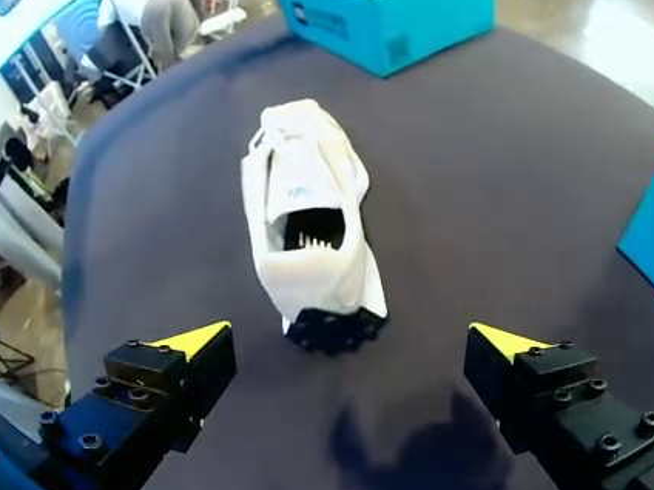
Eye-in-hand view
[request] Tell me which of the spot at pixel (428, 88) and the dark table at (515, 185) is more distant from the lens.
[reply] The spot at pixel (428, 88).
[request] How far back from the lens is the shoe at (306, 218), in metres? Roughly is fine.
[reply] 0.30 metres.
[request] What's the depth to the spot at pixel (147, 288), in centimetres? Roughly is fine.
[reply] 36 centimetres.
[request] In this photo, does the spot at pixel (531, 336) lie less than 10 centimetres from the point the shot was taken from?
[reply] No.
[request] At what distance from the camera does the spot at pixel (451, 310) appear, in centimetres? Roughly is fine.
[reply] 27 centimetres.
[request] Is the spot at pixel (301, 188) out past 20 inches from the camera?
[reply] No.
